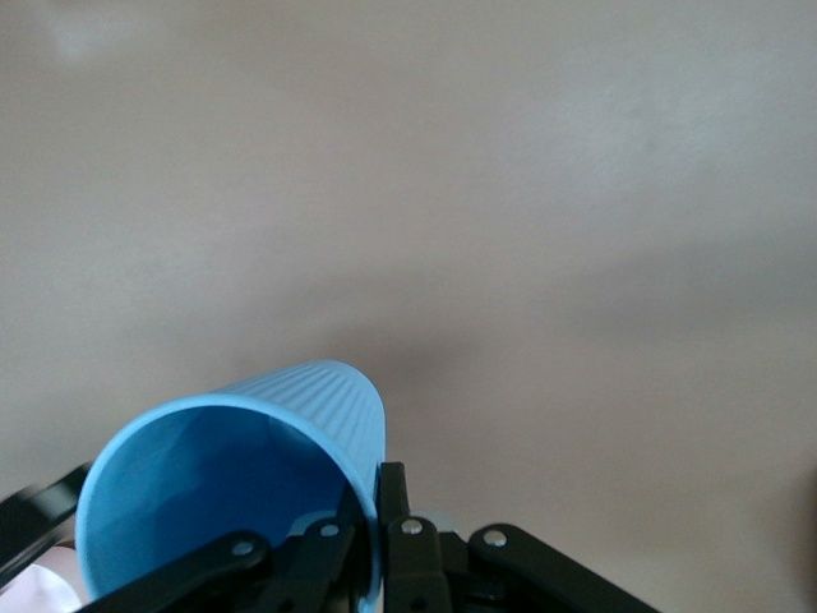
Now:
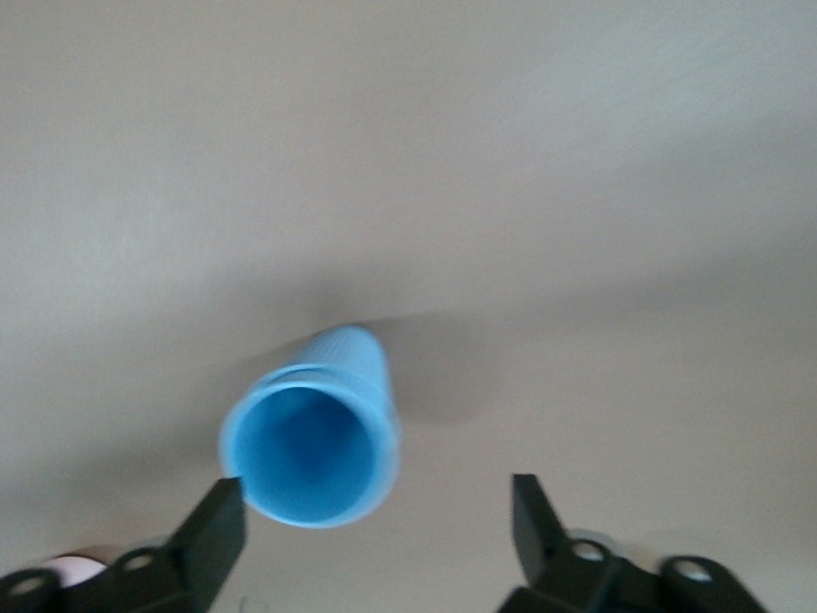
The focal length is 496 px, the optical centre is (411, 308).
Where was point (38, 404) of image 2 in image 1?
[48, 428]
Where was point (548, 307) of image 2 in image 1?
[395, 378]
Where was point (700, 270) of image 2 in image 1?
[501, 357]
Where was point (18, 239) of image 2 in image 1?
[40, 315]
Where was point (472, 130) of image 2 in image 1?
[337, 256]
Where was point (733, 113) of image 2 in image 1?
[514, 249]
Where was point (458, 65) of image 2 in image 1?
[326, 213]
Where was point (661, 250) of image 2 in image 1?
[472, 342]
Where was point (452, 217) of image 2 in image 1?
[325, 313]
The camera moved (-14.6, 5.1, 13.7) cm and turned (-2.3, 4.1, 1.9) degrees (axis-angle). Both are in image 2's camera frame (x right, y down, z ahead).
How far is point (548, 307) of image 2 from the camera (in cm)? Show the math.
Match in image 1: (395, 378)
Lens distortion: small
Without the rotation = (395, 378) rotated by (2.3, -4.1, -1.9) degrees = (361, 359)
Parallax in x = 361 - 548 = -187 px
Pixels from centre = 361 - 411 = -50 px
Depth = (focal length × move right - pixels from centre × move ahead) / parallax = (496 × (-14.6) - (-50) × 13.7) / (-187) = (-7241.6 - (-685)) / (-187) = -6556.6 / (-187) = 35.1 cm
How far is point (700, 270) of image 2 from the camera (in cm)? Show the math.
Match in image 1: (501, 357)
Lens distortion: small
Without the rotation = (501, 357) rotated by (2.3, -4.1, -1.9) degrees = (466, 334)
Parallax in x = 466 - 700 = -234 px
Pixels from centre = 466 - 411 = 55 px
Depth = (focal length × move right - pixels from centre × move ahead) / parallax = (496 × (-14.6) - 55 × 13.7) / (-234) = (-7241.6 - 753.5) / (-234) = -7995.1 / (-234) = 34.2 cm
